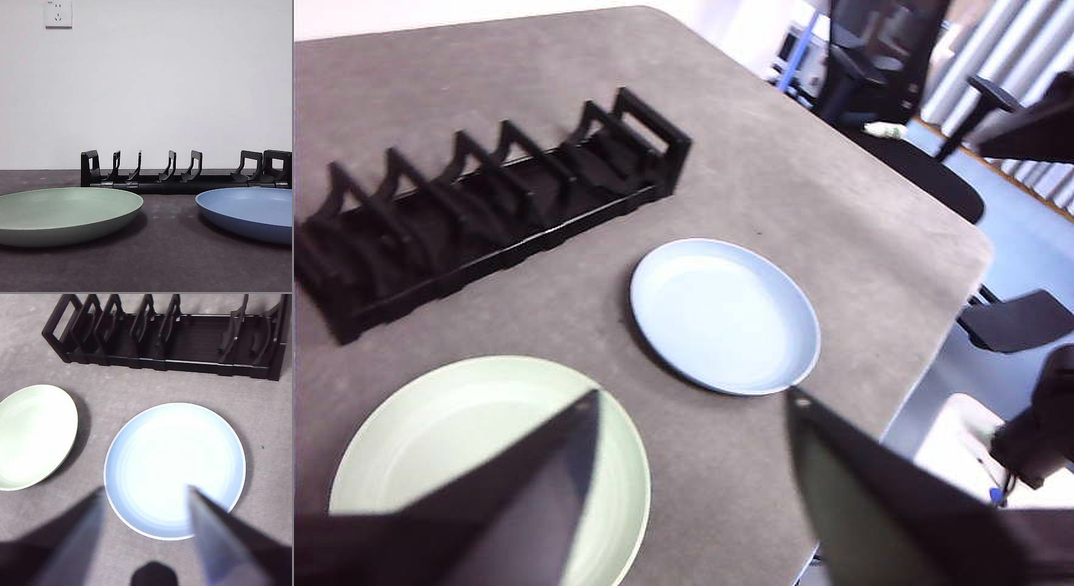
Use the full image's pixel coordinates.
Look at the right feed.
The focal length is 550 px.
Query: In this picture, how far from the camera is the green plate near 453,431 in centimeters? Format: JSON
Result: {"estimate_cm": 40.8}
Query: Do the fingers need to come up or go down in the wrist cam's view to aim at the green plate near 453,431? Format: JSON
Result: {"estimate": "down"}
